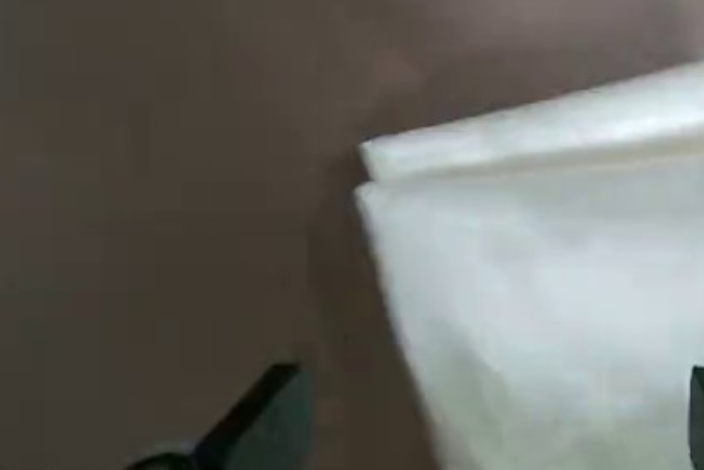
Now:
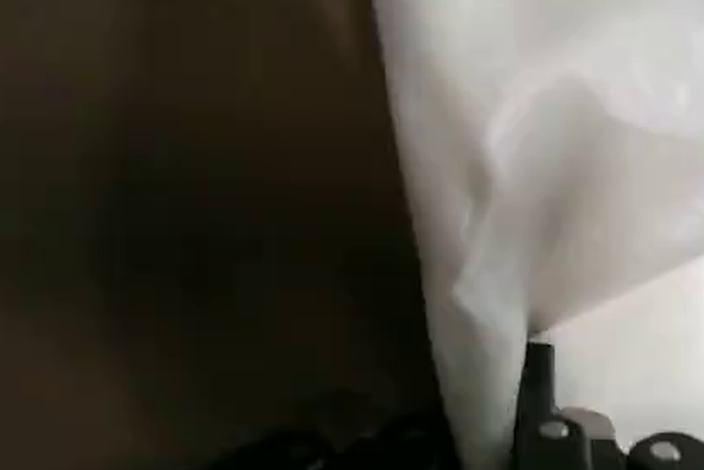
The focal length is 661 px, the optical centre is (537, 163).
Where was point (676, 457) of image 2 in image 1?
on the gripper
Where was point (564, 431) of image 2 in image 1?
on the gripper
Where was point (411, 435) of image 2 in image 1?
on the gripper
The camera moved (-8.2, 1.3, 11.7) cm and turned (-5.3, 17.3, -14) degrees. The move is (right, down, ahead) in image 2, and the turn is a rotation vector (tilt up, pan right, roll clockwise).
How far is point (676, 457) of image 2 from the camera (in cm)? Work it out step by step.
In image 1: it moves with the camera, so can't triangulate
Depth by eye ≈ 10.0 cm
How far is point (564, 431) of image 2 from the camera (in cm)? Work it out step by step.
In image 1: it moves with the camera, so can't triangulate
Depth by eye ≈ 10.8 cm
